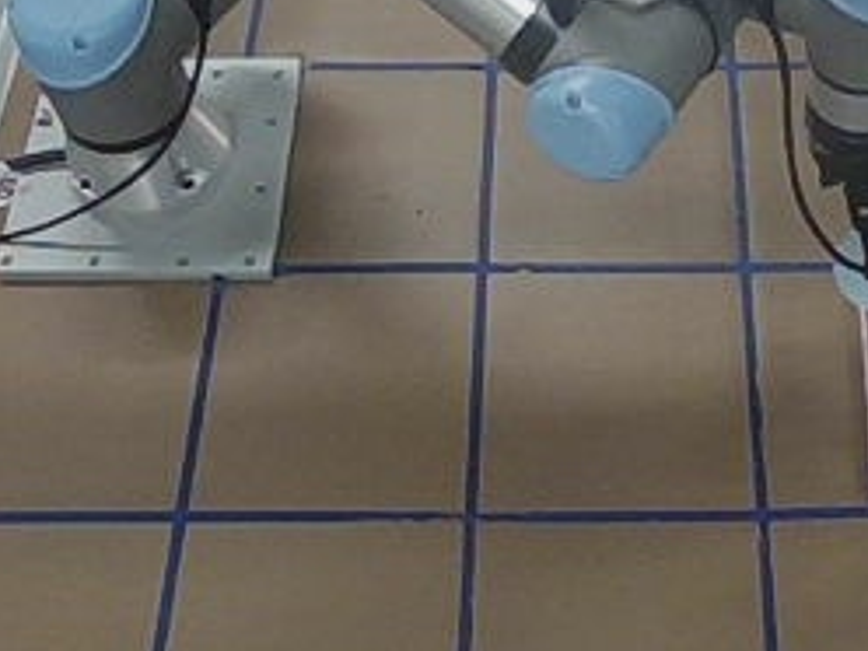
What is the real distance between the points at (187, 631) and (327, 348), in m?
0.267
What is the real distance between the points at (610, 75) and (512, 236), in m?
0.488
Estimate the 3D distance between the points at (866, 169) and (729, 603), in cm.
36.3
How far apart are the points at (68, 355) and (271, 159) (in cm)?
25.7
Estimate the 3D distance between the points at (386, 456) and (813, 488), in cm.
35.7
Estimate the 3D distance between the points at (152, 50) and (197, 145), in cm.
12.2
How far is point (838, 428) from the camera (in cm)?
109.5
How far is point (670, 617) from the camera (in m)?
1.016
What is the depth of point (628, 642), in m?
1.005
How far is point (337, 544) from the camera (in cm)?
104.9
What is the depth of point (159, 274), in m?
1.172
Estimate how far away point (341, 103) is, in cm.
127.2
